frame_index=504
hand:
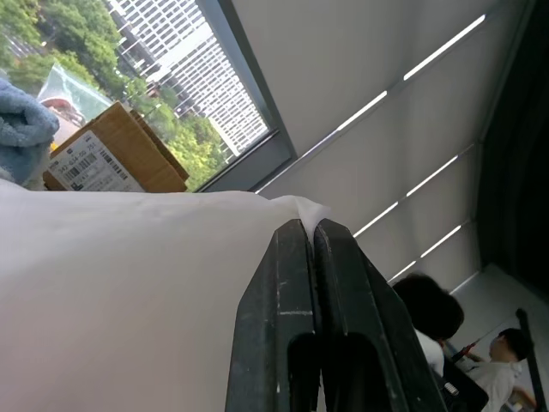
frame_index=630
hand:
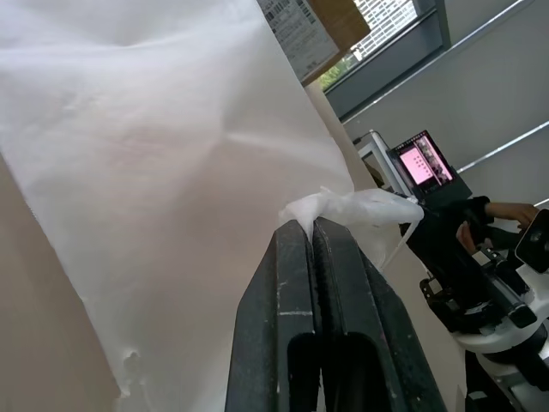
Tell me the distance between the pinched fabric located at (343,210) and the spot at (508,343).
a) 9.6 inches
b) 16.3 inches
a)
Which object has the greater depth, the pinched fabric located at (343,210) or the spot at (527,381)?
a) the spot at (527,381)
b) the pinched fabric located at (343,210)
a)
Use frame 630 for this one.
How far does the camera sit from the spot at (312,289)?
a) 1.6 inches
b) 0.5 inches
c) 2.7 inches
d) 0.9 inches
c)
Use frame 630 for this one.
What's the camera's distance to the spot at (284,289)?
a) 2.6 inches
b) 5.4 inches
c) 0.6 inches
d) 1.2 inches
a)
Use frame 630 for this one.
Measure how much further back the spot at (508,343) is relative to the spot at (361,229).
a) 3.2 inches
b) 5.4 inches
b)
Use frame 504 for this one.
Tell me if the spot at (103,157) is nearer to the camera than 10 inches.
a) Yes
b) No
b)
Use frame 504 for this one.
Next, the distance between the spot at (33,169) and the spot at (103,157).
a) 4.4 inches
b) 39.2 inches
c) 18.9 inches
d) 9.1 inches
a)
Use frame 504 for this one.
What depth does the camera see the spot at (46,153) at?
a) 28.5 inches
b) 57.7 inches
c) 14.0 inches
c)
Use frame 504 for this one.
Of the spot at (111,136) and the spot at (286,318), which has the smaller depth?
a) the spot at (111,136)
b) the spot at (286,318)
b)
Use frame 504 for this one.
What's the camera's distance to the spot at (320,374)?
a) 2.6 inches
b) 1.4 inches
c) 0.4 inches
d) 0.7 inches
a)
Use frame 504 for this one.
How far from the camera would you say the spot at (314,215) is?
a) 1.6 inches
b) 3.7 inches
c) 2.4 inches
b)
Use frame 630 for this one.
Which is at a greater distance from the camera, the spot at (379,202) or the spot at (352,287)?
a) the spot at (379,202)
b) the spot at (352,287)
a)
